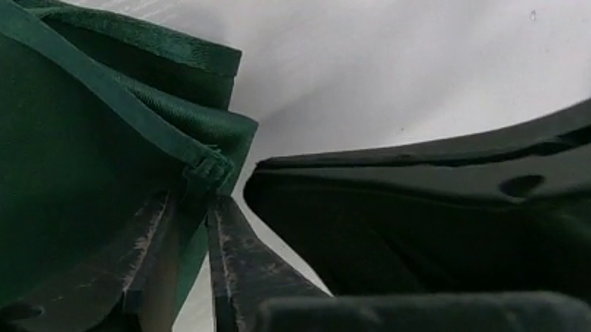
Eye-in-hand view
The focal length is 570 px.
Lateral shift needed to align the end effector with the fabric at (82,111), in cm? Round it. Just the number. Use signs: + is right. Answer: -3
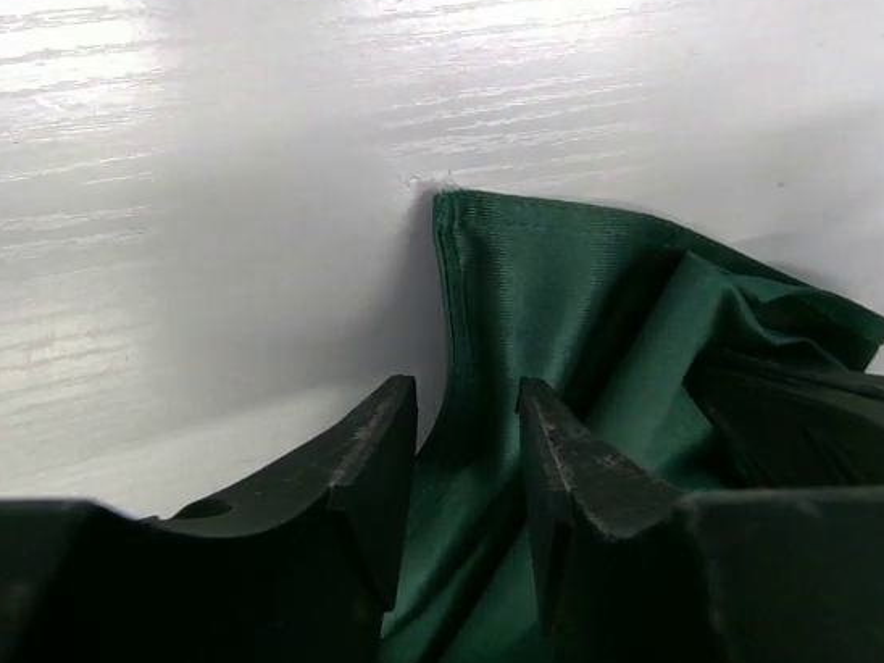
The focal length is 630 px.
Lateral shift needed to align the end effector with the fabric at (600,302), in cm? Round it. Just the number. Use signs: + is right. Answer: +4
